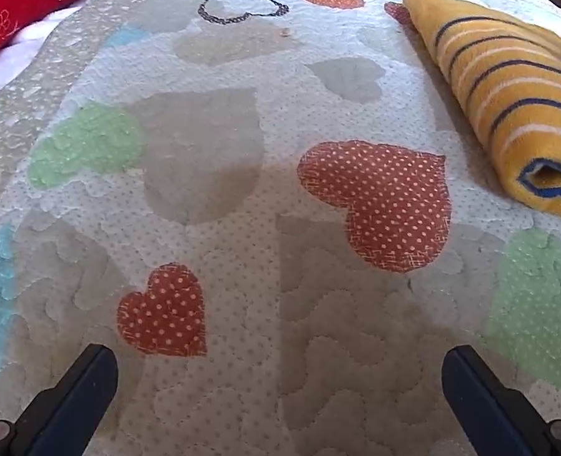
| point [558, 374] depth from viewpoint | 0.134 meters |
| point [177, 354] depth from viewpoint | 0.142 meters |
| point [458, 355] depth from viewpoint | 0.099 meters |
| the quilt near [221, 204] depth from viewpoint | 0.197 meters |
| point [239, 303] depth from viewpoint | 0.160 meters |
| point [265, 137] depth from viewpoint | 0.232 meters |
